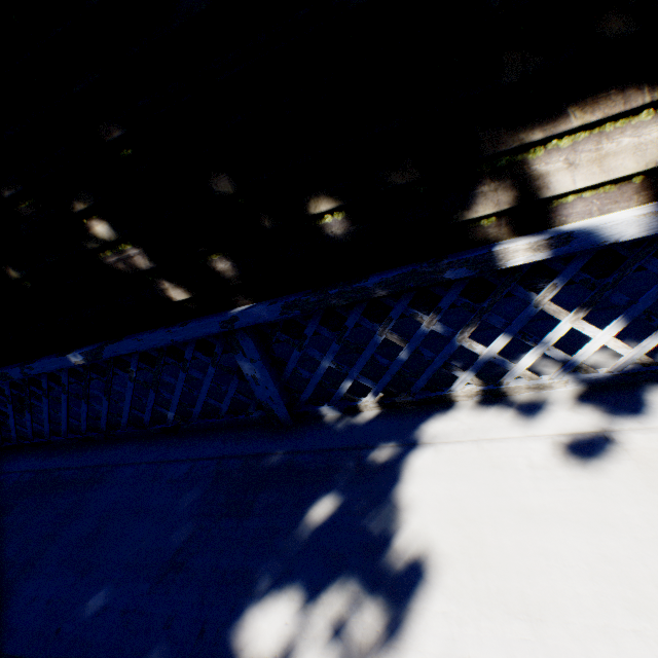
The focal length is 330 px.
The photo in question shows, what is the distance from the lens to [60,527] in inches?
98.5

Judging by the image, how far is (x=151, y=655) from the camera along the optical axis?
1533 mm

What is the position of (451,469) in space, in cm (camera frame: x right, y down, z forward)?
(69, 79, 185)

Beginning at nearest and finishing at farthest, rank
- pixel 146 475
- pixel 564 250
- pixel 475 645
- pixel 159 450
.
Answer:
pixel 475 645 → pixel 564 250 → pixel 146 475 → pixel 159 450

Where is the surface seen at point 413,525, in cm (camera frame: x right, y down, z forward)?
(43, 99, 165)

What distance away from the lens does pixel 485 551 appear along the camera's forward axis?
57.2 inches

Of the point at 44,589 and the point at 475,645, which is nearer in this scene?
the point at 475,645

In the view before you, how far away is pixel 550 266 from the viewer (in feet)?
5.80

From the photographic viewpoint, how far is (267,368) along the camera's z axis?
244 centimetres

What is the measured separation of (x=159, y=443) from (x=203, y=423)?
48 cm

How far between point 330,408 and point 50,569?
213 cm

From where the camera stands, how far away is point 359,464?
6.88 feet

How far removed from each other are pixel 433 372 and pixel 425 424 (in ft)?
1.14

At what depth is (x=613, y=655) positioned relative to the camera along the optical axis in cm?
108

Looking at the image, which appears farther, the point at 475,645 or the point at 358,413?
the point at 358,413

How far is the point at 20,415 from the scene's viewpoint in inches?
144

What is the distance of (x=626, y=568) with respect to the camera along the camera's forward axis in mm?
1255

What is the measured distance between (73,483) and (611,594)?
378 cm

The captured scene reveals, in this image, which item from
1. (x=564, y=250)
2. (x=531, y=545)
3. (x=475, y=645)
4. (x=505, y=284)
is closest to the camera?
(x=475, y=645)

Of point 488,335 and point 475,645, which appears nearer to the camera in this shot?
point 475,645

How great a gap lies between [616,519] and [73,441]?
4623mm

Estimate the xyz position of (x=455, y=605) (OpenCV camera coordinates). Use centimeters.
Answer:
(51, 111, 133)

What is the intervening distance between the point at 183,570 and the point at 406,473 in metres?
1.38
